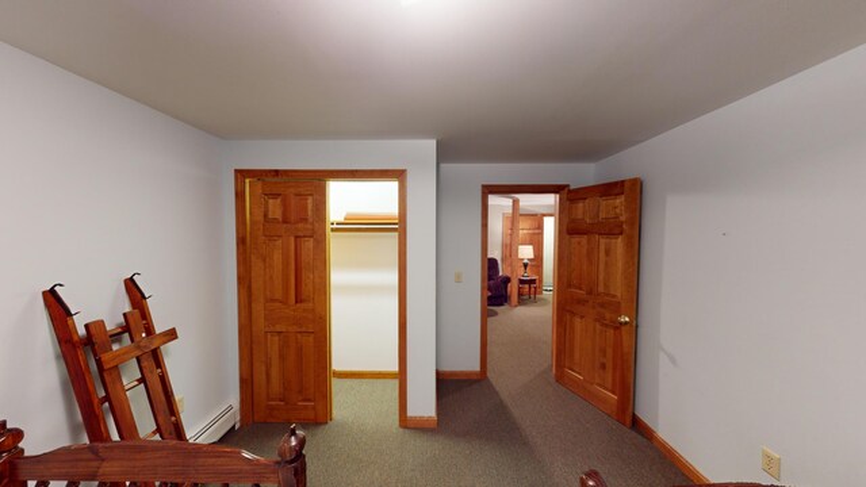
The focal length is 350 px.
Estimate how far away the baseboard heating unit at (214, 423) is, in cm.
257.9
